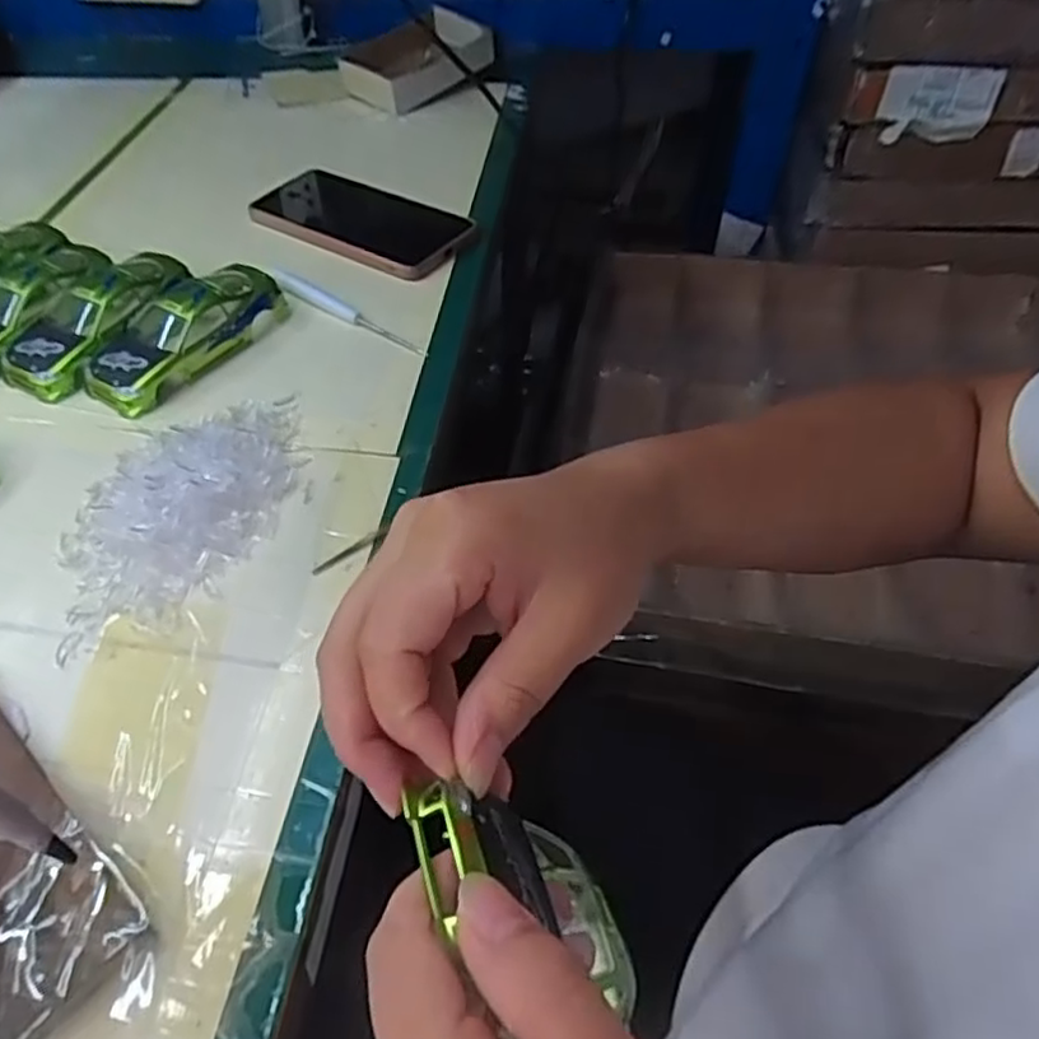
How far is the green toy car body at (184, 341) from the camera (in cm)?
50.1
